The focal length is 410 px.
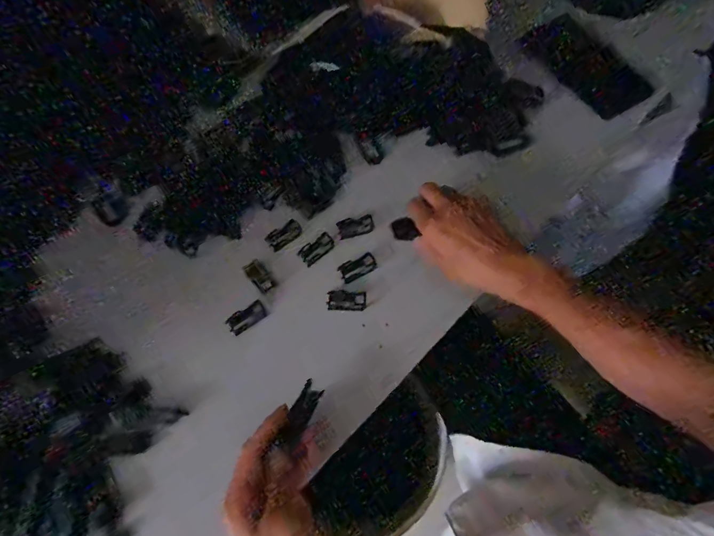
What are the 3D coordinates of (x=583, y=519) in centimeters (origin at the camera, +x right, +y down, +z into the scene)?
(16.1, 17.8, 28.8)

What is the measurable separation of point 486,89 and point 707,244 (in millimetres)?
247

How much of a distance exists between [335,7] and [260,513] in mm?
480

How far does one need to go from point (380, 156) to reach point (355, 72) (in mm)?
96

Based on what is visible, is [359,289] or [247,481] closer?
[247,481]

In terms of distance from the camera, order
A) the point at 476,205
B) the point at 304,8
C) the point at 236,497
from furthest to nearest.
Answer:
the point at 304,8 → the point at 476,205 → the point at 236,497

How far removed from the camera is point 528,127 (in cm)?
40.8

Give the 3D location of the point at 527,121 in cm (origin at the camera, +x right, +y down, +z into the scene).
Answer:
(17.0, -14.6, 40.5)

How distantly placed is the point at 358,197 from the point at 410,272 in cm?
13.2

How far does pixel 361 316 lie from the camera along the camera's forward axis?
40.4 centimetres

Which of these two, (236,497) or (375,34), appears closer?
(236,497)

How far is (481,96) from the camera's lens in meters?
0.426

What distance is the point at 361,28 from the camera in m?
0.444

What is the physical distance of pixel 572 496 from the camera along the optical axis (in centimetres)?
32.0

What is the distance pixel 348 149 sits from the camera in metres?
0.483

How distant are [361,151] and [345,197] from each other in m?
0.058

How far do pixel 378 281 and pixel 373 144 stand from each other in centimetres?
17.5

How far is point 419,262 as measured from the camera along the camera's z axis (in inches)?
15.95

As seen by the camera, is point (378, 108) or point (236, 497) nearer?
point (236, 497)

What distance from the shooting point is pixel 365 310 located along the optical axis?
405mm

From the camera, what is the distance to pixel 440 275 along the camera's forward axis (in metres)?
0.400

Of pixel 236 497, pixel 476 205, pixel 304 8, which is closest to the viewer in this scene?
pixel 236 497

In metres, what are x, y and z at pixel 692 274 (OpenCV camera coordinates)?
(0.234, 0.005, 0.283)
